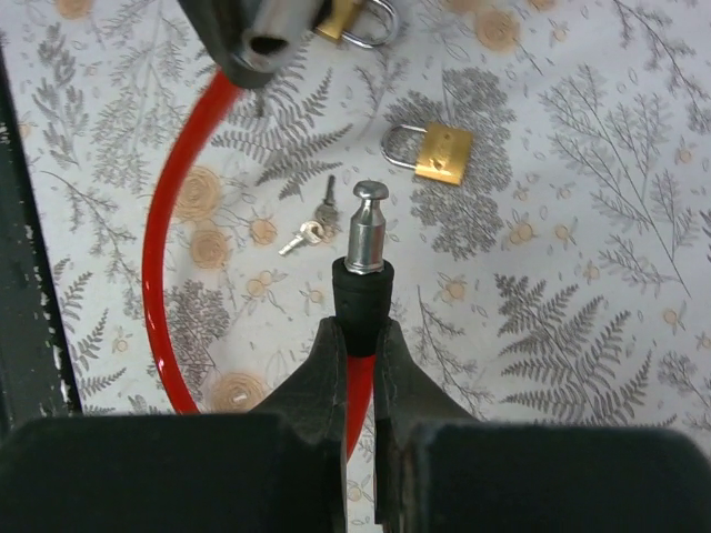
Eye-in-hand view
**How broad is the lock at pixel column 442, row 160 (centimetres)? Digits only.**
3.6

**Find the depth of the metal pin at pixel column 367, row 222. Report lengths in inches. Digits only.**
5.0

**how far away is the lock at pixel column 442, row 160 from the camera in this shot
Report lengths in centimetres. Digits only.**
31.4

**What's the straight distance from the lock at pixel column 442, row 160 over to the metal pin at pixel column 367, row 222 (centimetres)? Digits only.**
20.2

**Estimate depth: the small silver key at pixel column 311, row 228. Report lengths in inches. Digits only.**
12.9

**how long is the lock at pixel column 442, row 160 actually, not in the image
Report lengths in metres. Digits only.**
0.061

